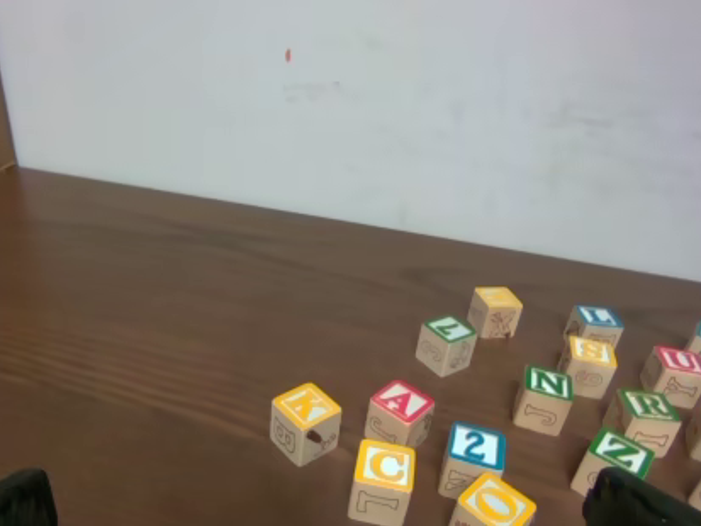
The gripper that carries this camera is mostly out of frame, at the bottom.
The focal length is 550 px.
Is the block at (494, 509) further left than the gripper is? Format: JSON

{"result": false}

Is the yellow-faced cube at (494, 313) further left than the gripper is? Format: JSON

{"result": false}

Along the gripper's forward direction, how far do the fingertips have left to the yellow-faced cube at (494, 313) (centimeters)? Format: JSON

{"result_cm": 31.6}

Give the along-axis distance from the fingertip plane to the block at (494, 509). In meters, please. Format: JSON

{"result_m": 0.124}

